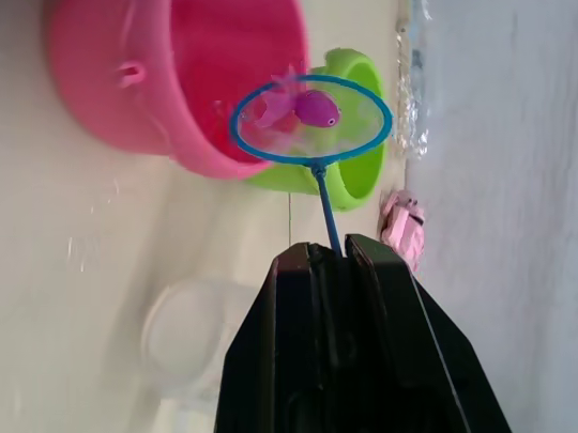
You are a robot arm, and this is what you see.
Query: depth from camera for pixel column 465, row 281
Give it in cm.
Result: About 72.2 cm from the camera.
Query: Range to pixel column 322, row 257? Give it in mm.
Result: Maybe 81 mm.
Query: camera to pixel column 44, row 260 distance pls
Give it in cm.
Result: That's 21.2 cm.
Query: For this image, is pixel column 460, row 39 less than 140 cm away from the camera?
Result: Yes
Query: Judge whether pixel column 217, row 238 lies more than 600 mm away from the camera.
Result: No
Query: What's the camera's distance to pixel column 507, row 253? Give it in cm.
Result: About 68.3 cm.
